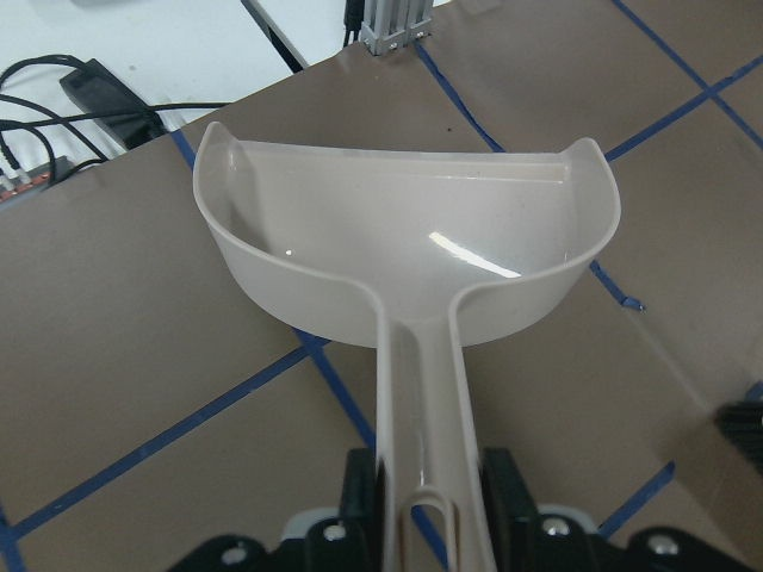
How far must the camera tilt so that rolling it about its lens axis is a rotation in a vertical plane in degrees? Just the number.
68
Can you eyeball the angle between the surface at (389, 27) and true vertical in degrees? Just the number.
7
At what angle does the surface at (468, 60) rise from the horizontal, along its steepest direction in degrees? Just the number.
0
